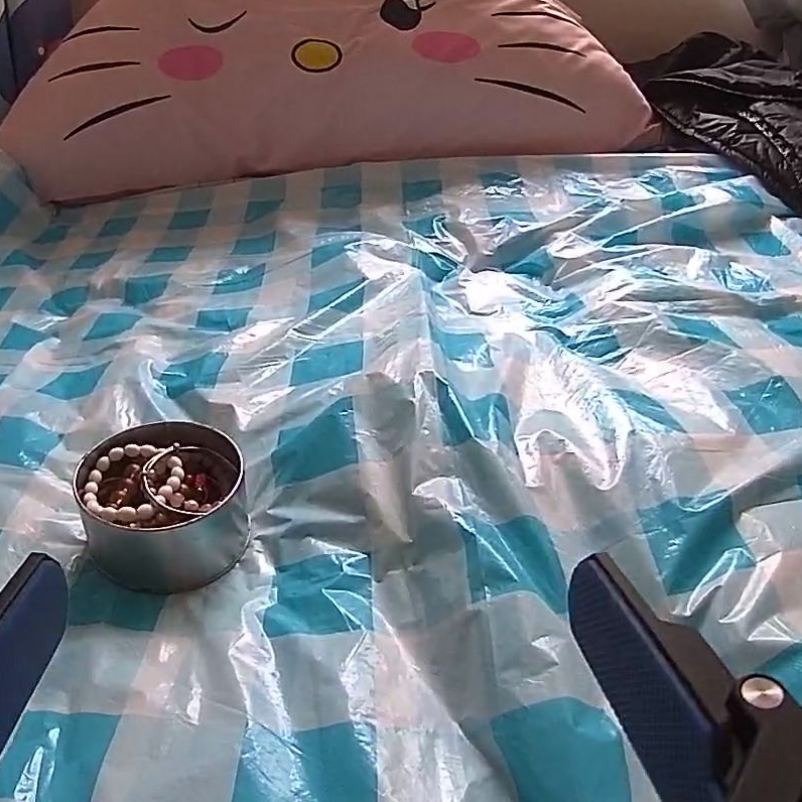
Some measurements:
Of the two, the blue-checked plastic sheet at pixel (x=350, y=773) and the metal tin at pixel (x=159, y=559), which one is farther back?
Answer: Looks like the metal tin.
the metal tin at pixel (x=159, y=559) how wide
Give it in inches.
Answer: Roughly 3.5 in.
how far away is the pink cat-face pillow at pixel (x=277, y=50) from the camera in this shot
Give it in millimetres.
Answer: Close to 844 mm.
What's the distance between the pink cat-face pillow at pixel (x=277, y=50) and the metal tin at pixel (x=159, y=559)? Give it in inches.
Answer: 31.6 in
